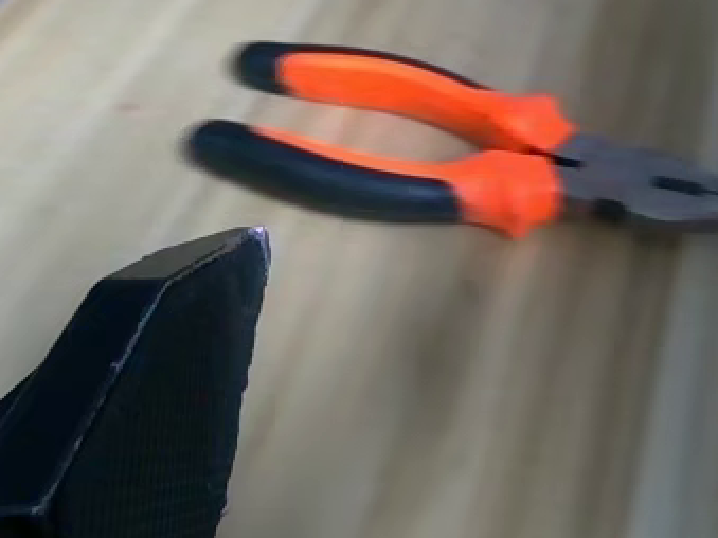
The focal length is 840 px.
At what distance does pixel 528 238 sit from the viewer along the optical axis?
22.1cm

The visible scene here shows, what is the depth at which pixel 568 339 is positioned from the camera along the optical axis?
0.670 feet

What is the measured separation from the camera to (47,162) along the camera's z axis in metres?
0.251

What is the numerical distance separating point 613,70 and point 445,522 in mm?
148

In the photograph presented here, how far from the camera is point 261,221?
0.232 metres

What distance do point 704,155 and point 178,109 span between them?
157mm

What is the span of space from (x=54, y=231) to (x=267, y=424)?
84mm

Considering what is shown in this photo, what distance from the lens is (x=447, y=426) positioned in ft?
0.643

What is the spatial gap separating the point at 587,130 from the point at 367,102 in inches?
2.61

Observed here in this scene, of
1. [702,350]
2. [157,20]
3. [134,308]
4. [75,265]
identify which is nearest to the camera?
[134,308]

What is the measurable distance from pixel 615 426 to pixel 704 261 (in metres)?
0.054

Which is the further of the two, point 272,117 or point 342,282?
point 272,117

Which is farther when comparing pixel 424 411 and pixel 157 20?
pixel 157 20

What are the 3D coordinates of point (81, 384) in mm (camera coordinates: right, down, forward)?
(-21, 9, 70)

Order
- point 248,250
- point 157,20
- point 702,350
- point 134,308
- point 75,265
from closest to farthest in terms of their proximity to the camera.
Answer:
point 134,308 → point 248,250 → point 702,350 → point 75,265 → point 157,20

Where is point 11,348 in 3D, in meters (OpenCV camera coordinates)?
(-0.083, 0.019, 0.219)

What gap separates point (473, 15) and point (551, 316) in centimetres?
11.6

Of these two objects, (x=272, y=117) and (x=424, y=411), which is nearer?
(x=424, y=411)

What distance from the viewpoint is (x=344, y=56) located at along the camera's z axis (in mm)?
246

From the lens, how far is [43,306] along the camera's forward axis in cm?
22.5

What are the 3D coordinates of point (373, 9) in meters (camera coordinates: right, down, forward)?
(0.005, -0.087, 0.276)

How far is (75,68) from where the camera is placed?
27.1 centimetres

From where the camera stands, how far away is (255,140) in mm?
233
